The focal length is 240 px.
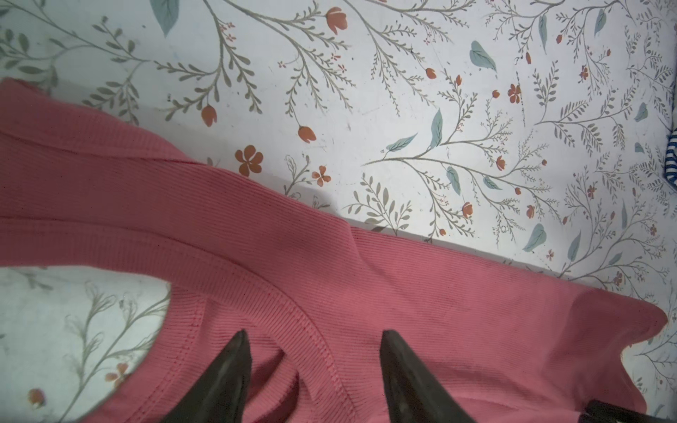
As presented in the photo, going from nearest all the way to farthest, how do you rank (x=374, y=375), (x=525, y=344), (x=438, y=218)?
(x=374, y=375) < (x=438, y=218) < (x=525, y=344)

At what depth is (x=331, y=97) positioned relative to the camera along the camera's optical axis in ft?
0.506

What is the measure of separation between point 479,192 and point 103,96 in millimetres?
258

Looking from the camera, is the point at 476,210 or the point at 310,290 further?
the point at 476,210

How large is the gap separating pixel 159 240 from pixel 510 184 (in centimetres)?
27.0

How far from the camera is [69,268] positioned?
0.374 feet

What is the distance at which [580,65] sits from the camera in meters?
0.239

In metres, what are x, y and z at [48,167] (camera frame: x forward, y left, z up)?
(0.107, 0.123, 0.018)

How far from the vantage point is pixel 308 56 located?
149mm

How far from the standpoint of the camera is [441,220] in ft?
0.609

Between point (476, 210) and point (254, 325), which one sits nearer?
point (254, 325)

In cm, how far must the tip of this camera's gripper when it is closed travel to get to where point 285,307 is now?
4.2

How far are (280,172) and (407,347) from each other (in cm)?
10.6

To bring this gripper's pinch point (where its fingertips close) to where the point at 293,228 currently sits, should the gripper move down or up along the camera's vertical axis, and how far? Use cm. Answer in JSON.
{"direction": "up", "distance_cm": 4.1}

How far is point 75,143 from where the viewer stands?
0.109m

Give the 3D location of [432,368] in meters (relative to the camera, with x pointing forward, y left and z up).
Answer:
(0.173, -0.083, -0.109)

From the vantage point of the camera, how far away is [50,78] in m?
0.110

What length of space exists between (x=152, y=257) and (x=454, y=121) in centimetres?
22.1

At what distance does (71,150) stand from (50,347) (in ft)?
0.289

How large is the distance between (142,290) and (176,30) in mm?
130

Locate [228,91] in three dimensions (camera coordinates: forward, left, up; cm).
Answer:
(13.5, 5.2, 6.3)

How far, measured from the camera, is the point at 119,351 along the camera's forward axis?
0.121 metres

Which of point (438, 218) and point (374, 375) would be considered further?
point (438, 218)

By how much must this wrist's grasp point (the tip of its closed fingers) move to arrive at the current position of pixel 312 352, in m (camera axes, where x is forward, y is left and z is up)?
(0.040, 0.003, -0.025)

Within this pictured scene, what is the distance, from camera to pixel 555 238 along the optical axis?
0.764 ft

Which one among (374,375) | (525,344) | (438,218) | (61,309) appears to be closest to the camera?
(61,309)

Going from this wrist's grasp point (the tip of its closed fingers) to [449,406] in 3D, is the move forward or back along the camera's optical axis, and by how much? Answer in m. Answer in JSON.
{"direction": "back", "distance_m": 0.036}
